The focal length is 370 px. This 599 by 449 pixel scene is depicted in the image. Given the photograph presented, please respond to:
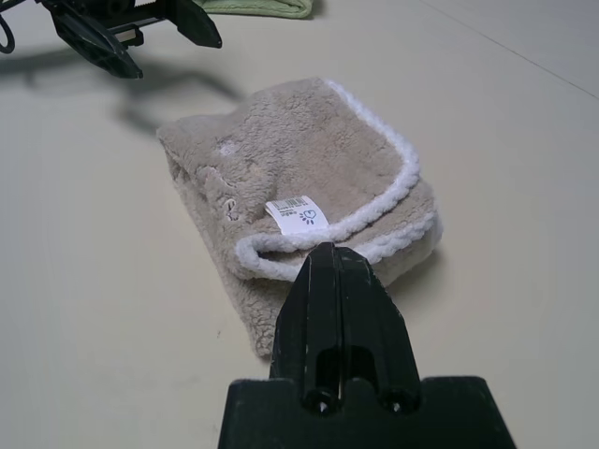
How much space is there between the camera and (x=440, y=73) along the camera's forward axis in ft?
1.31

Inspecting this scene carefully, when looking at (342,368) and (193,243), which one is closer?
(342,368)

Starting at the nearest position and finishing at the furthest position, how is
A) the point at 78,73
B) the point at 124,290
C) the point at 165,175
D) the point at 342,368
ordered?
the point at 342,368 < the point at 124,290 < the point at 165,175 < the point at 78,73

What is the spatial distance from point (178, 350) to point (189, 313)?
20 millimetres

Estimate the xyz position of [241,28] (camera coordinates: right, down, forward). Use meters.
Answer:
(-0.064, -0.236, 0.441)

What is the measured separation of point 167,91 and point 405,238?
26.4 centimetres

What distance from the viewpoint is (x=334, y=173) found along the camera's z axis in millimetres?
214

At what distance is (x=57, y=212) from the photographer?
231 millimetres

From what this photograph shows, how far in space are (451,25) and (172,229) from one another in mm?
479

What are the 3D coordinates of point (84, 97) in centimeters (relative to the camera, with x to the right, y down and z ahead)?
(-18.4, -11.1, 32.0)

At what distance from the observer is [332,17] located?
1.589 ft

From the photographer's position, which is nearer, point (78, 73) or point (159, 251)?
point (159, 251)

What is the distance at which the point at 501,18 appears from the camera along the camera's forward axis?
1.740 feet

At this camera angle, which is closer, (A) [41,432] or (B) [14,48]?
(A) [41,432]

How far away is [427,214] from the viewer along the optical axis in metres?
0.18

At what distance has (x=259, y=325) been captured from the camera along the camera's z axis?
0.18m

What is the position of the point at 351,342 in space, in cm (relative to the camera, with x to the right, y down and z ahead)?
(1.2, 2.5, 7.8)

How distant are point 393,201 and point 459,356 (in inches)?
3.38

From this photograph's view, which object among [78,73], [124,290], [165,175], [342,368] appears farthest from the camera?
[78,73]

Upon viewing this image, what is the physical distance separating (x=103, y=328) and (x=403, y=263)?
157mm

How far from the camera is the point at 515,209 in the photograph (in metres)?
0.26

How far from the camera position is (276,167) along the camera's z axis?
213 mm

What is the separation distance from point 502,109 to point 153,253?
13.47 inches
